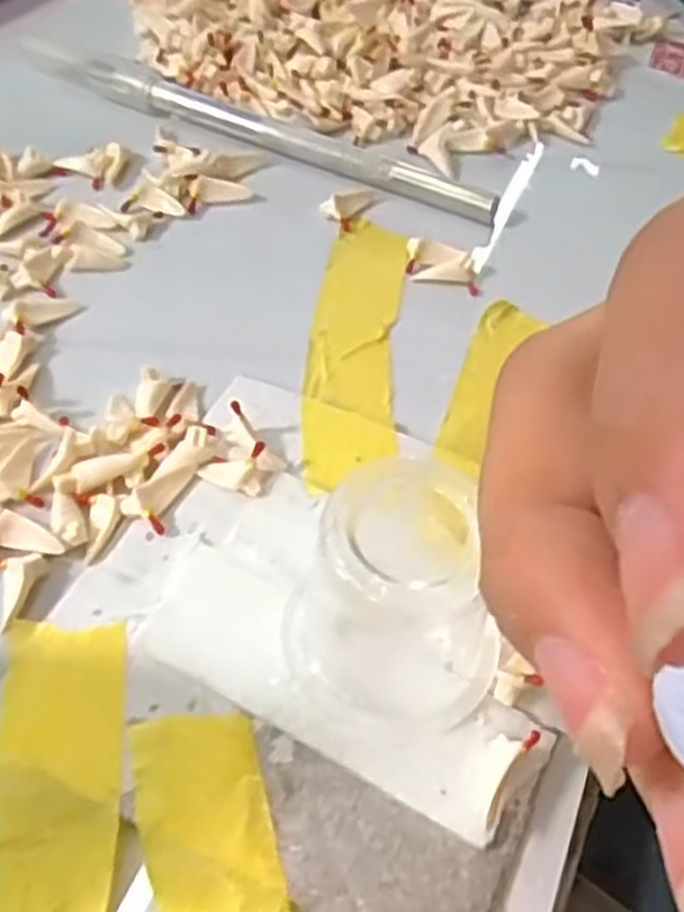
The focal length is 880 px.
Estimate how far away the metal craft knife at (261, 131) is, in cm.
24.5
